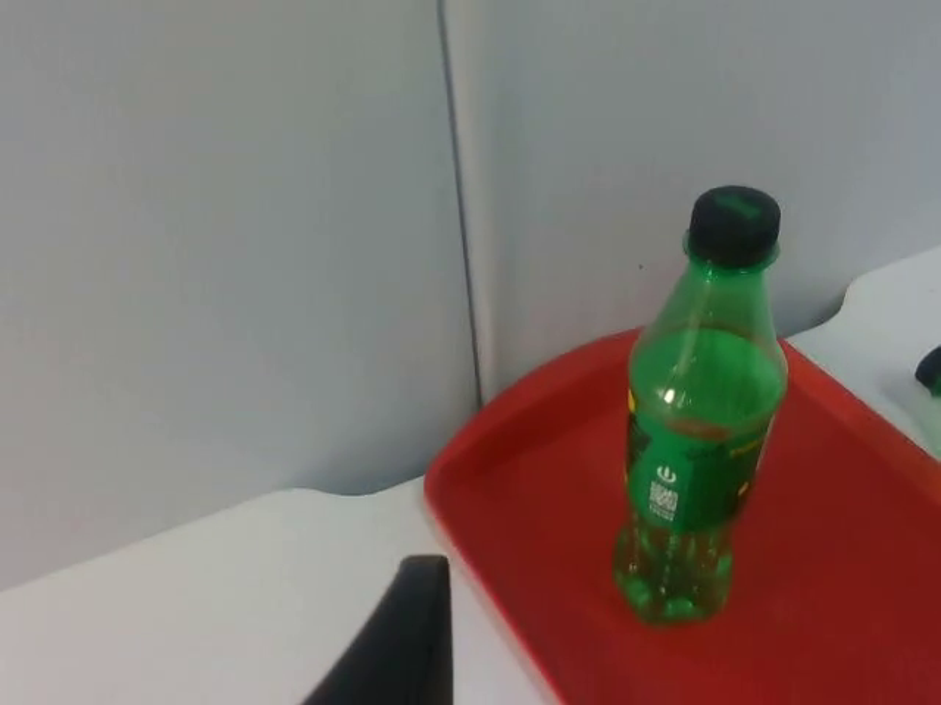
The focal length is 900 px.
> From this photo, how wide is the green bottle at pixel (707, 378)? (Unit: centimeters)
~5.5 cm
